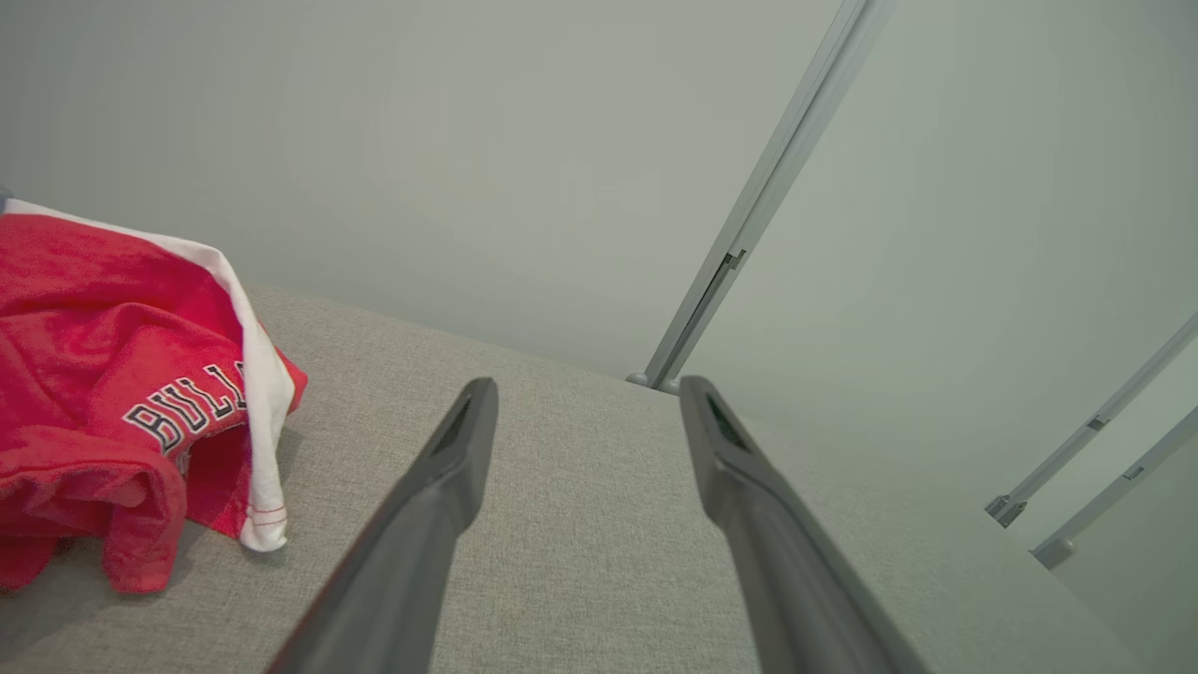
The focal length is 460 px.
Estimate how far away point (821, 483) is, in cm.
47.6
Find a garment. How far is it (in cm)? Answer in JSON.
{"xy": [152, 387], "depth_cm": 17.1}
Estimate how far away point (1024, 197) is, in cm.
73.8
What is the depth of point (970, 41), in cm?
60.9
